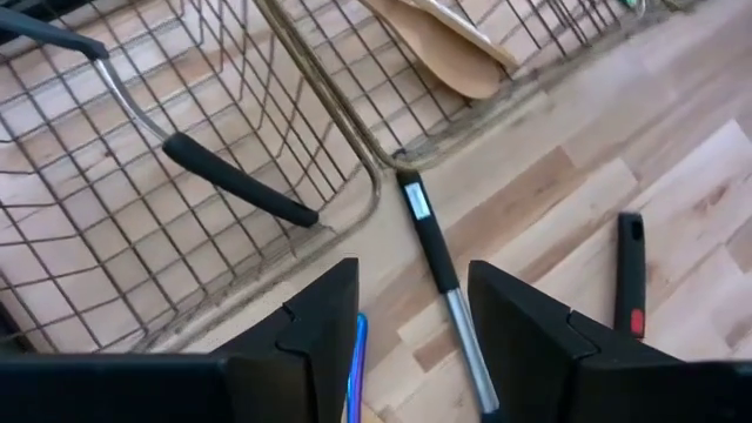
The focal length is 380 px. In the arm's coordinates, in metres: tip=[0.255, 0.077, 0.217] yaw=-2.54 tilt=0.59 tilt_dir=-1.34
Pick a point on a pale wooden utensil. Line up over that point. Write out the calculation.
Pale wooden utensil: pixel (458, 62)
Spot straight below the gripper: (330, 287)
Error right in the picture: about 0.108 m
Error up in the picture: about 0.202 m
Picture right, in the arm's axes = (cos(yaw), sin(yaw)) = (cos(-2.54), sin(-2.54)) = (-0.824, -0.566)
Picture up, in the arm's axes = (-sin(yaw), cos(yaw)) = (0.566, -0.824)
Move = error right * picture right + error up * picture up = 0.108 * (-0.824, -0.566) + 0.202 * (0.566, -0.824) = (0.025, -0.228) m
New position = tip + move = (0.255, 0.077) + (0.025, -0.228) = (0.280, -0.151) m
Distance to move = sqrt(0.025^2 + (-0.228)^2) = 0.229 m
Lined up to begin with (within 0.02 m)? 0.229 >= 0.02, so no
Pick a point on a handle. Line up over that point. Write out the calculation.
Handle: pixel (183, 150)
Spot straight below the gripper: (330, 287)
Error right in the picture: about -0.108 m
Error up in the picture: about 0.089 m
Picture right, in the arm's axes = (cos(yaw), sin(yaw)) = (cos(-2.54), sin(-2.54)) = (-0.824, -0.566)
Picture up, in the arm's axes = (-sin(yaw), cos(yaw)) = (0.566, -0.824)
Move = error right * picture right + error up * picture up = -0.108 * (-0.824, -0.566) + 0.089 * (0.566, -0.824) = (0.139, -0.012) m
New position = tip + move = (0.255, 0.077) + (0.139, -0.012) = (0.394, 0.065) m
Distance to move = sqrt(0.139^2 + (-0.012)^2) = 0.140 m
Lined up to begin with (within 0.02 m)? 0.140 >= 0.02, so no
